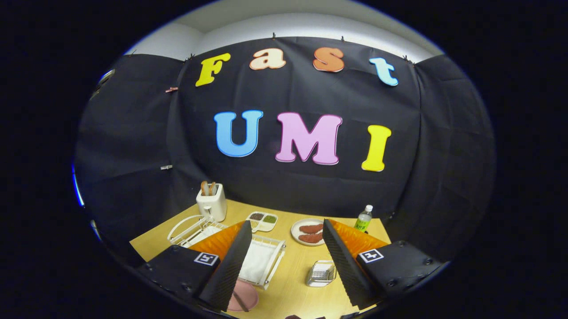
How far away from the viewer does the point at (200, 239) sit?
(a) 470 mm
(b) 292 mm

a

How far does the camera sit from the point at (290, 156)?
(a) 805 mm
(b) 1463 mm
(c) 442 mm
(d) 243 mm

a

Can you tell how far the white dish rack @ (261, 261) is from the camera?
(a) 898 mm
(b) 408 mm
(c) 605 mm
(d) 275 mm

b

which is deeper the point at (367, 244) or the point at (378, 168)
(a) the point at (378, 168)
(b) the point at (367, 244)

a

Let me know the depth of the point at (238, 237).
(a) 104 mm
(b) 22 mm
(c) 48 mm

a

